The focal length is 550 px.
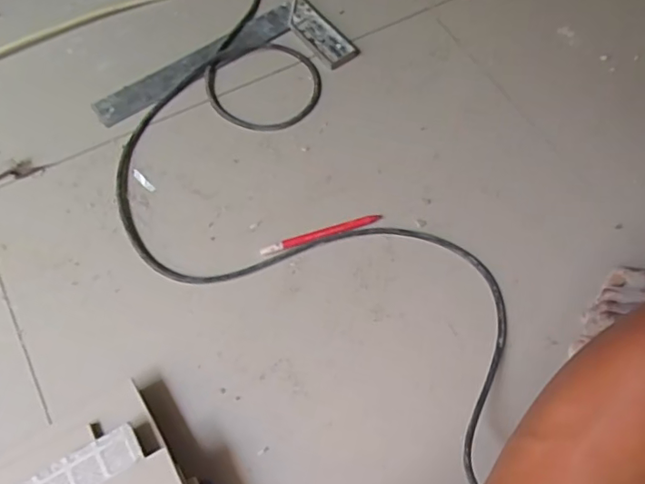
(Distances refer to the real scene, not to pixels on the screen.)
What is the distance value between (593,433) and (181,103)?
21.20 inches

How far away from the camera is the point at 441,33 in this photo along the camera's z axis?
2.310 feet

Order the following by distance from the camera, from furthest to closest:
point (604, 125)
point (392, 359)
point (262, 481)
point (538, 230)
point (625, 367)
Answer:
point (604, 125) > point (538, 230) > point (392, 359) > point (262, 481) > point (625, 367)

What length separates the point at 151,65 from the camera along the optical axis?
68.3cm

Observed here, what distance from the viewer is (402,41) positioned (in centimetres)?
69.9

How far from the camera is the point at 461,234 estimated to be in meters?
0.586

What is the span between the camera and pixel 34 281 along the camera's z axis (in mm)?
556

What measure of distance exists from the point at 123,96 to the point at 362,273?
35.4 centimetres

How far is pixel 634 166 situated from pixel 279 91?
42.1 cm

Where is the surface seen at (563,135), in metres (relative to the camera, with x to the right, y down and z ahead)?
(0.284, -0.125, 0.647)

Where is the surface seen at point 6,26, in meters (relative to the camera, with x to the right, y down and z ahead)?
(-0.398, -0.271, 0.694)

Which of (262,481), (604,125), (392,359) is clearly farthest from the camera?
(604,125)

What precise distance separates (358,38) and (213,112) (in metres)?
0.211

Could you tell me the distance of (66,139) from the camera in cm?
62.7

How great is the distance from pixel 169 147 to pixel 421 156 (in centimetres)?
28.8

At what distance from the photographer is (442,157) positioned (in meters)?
0.633

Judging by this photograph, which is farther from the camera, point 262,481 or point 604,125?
point 604,125

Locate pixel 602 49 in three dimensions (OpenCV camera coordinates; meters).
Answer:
(0.365, -0.251, 0.714)

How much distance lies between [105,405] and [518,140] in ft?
1.699

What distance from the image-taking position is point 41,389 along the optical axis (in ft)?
1.669

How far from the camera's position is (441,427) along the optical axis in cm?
50.7

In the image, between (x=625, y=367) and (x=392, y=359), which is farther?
(x=392, y=359)

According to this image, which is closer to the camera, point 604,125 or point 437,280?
point 437,280
